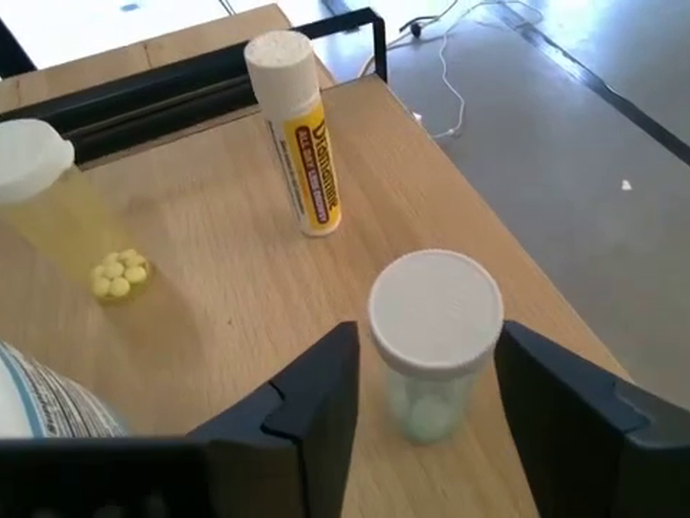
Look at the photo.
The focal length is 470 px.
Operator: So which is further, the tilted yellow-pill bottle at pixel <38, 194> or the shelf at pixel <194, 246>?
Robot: the shelf
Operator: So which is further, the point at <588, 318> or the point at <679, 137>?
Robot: the point at <679, 137>
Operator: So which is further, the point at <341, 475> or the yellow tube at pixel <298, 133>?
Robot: the yellow tube at pixel <298, 133>
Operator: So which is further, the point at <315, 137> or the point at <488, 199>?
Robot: the point at <488, 199>
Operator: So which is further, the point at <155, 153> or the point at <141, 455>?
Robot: the point at <155, 153>
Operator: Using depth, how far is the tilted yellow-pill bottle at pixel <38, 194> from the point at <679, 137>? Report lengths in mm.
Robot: approx. 1935 millimeters
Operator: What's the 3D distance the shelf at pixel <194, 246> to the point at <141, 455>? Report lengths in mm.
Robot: approx. 163 millimeters
